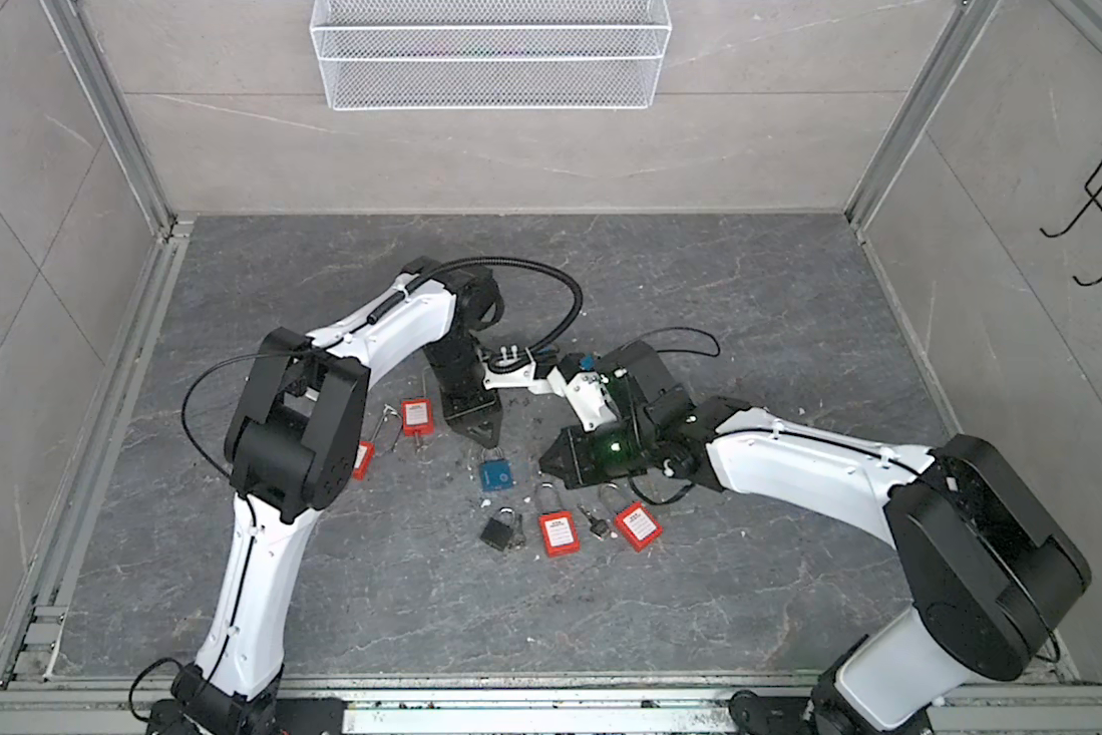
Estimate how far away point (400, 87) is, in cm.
98.1
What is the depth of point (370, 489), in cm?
92.9
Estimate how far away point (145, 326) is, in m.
1.115
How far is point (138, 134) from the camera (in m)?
1.154
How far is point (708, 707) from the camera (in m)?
0.783
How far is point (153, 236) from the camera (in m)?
1.265
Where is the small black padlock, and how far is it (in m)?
(498, 530), 0.892 m
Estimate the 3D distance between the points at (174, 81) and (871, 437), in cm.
109.8
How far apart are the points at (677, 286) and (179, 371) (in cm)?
75.3
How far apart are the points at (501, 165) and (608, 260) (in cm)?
23.0
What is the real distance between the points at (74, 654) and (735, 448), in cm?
74.3
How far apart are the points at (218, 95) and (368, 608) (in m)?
0.741
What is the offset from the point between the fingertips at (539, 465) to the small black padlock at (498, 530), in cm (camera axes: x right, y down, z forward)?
-4.9, 8.2, 0.9
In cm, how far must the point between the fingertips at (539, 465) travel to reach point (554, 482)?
6.2
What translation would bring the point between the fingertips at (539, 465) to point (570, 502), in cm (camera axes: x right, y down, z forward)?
4.1, 5.5, 3.3
